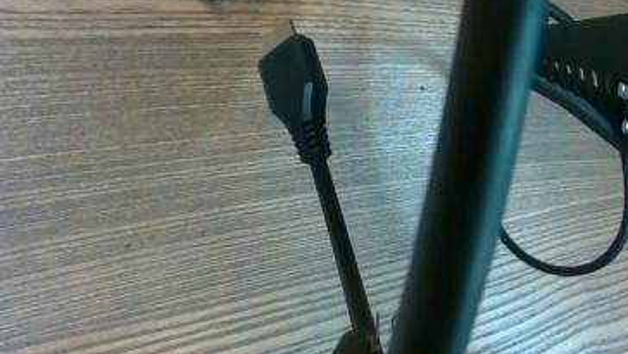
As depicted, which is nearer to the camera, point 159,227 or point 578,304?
point 159,227

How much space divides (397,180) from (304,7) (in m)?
0.106

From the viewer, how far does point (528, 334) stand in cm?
37.8

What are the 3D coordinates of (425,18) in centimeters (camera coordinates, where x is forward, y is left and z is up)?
(31.2, -6.4, 9.1)

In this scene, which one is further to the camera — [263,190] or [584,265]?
[584,265]

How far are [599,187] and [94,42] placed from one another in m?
0.348

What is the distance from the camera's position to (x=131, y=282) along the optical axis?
256mm

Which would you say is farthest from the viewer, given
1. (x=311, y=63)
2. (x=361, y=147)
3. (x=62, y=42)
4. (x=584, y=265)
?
(x=584, y=265)

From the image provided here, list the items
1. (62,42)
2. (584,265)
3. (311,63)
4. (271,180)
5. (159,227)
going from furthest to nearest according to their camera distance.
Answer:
1. (584,265)
2. (271,180)
3. (159,227)
4. (62,42)
5. (311,63)

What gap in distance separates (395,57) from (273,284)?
137mm

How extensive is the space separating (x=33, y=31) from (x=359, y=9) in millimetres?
149

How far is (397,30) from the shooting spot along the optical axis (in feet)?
0.999

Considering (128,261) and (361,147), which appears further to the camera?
(361,147)

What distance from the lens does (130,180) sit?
25.2cm

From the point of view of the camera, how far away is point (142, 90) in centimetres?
25.0

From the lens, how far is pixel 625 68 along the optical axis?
6.10 inches

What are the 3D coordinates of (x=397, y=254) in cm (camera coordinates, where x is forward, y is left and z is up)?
(31.9, -4.9, -4.4)

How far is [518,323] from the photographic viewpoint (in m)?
0.372

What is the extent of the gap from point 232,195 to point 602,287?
1.008 ft

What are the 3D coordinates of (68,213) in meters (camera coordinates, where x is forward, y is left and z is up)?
(0.242, 0.099, -0.015)

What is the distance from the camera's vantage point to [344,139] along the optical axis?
0.971 ft

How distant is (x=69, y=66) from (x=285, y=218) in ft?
0.382

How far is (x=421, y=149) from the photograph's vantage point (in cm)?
32.0
